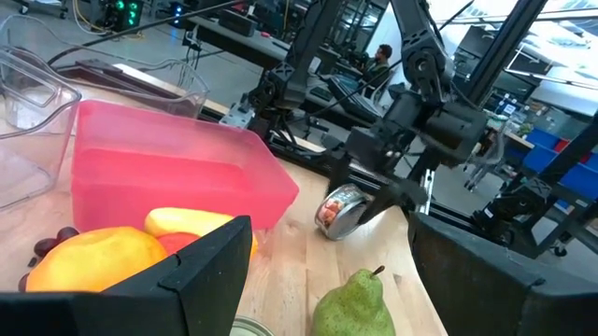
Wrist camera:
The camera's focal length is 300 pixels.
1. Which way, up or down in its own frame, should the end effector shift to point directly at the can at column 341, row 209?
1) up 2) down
2
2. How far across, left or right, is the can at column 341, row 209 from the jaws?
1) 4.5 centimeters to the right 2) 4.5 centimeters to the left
1
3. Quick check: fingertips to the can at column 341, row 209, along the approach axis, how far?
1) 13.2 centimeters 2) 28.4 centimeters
2
